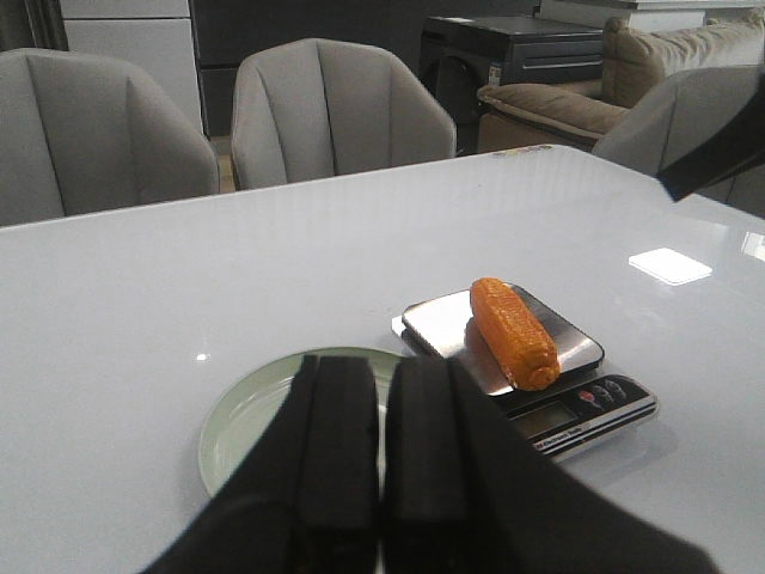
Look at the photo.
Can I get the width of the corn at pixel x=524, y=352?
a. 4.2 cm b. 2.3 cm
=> a
